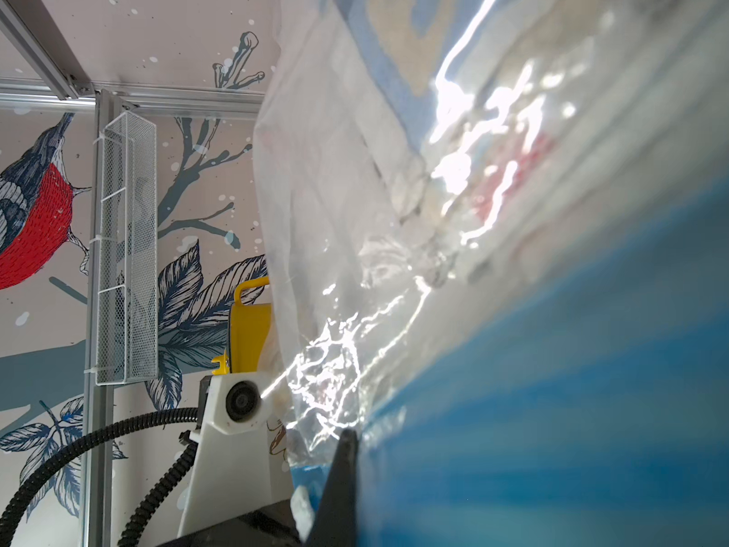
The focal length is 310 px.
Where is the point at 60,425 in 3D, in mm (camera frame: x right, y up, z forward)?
(-528, -246, 524)

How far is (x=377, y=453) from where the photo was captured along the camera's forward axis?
0.137 meters

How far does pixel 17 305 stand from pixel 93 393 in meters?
0.226

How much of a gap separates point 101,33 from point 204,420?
707mm

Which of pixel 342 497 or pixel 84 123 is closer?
pixel 342 497

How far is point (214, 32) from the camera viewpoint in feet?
1.847

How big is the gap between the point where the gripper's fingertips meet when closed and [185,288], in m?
0.641

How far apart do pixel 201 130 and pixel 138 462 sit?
637 mm

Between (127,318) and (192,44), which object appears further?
(192,44)

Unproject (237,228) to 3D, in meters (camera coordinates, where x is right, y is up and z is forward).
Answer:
(-0.281, 0.094, 0.672)

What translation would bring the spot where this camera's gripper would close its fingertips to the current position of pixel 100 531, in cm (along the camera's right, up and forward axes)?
(-42.0, -33.3, 38.8)

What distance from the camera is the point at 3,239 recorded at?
0.552m

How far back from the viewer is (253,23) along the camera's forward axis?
559 millimetres

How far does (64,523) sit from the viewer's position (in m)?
0.499

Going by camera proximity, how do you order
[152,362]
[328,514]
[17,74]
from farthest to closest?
[17,74], [152,362], [328,514]

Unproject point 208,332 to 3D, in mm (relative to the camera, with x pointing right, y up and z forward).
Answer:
(-317, -112, 616)

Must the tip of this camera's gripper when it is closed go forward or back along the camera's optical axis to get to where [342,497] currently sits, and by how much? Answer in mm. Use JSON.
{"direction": "back", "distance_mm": 28}

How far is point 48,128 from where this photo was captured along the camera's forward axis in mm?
603

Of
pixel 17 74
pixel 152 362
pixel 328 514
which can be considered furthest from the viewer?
pixel 17 74

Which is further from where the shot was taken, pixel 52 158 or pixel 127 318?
pixel 52 158

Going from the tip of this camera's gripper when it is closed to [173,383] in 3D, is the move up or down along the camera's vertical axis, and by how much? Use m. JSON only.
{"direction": "down", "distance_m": 0.146}

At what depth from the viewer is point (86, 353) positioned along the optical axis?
513 millimetres

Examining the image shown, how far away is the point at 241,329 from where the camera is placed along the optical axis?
1.433ft

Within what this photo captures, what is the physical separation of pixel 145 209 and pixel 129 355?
0.246m

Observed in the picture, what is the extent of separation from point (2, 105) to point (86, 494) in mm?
696

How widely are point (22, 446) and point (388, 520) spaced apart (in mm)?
762

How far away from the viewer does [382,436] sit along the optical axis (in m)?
0.139
